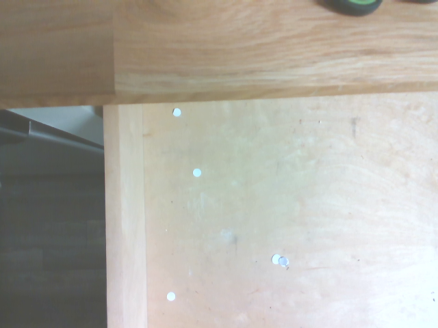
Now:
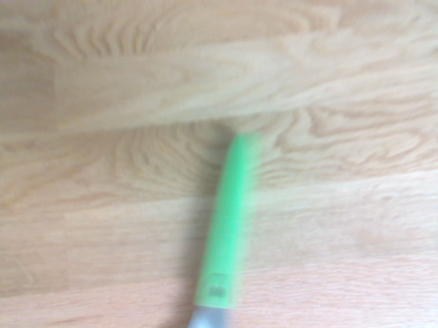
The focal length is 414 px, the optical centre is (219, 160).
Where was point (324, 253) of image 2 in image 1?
out of view
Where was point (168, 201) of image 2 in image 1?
out of view
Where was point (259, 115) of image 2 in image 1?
out of view
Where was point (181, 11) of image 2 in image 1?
out of view
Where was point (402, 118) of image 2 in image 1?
out of view
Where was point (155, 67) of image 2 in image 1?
out of view
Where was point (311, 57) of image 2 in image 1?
out of view
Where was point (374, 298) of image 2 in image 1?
out of view
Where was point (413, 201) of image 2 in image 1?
out of view
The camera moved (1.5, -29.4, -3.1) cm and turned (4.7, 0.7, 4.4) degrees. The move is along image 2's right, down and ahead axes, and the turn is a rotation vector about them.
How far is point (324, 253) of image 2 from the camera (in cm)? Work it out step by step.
Match in image 1: out of view, so can't triangulate
Estimated depth ≈ 26.6 cm
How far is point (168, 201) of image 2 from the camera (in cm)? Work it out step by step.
Match in image 1: out of view, so can't triangulate
Estimated depth ≈ 27.1 cm
